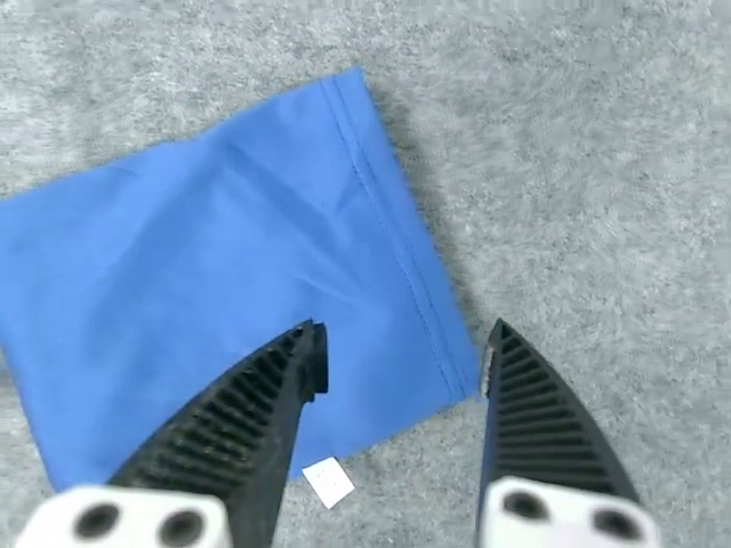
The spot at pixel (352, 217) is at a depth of 22 centimetres.
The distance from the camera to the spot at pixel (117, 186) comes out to 21 centimetres.
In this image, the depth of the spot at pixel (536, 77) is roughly 24 centimetres.
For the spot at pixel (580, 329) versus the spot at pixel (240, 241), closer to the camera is the spot at pixel (240, 241).
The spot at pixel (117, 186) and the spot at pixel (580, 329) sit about 22 centimetres from each other.
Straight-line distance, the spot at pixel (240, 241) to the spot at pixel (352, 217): 5 centimetres.
